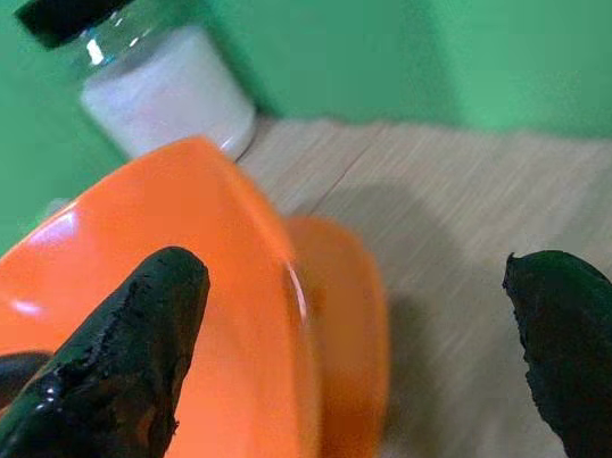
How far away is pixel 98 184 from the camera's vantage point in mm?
215

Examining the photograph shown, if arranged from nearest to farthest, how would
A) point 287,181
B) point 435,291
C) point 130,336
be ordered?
point 130,336 < point 435,291 < point 287,181

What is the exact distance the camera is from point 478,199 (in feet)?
0.698

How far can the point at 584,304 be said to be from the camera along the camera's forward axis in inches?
2.86

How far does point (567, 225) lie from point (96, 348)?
0.588 feet

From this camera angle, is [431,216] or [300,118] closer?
[431,216]

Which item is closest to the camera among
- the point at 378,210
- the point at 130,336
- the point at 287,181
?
the point at 130,336

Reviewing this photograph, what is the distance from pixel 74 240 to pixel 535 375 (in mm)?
206

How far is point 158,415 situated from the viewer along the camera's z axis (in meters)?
0.072

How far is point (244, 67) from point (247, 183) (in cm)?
19.0

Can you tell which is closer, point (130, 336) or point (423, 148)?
point (130, 336)

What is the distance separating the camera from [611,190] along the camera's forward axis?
0.591ft

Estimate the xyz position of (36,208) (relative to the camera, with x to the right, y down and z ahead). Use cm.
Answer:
(-22.6, -1.7, 39.6)

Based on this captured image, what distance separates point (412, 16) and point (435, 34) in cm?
1.3

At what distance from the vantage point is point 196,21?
12.93 inches

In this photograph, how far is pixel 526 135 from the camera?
0.703ft

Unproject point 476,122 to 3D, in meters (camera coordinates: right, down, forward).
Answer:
(0.086, -0.054, 0.227)

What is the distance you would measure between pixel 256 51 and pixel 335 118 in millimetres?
68

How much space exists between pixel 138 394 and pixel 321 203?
21.0 cm

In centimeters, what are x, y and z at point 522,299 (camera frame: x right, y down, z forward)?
(4.4, 1.4, 9.1)

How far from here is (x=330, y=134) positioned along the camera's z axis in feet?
1.021

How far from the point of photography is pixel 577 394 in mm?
76

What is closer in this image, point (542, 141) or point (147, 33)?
point (542, 141)
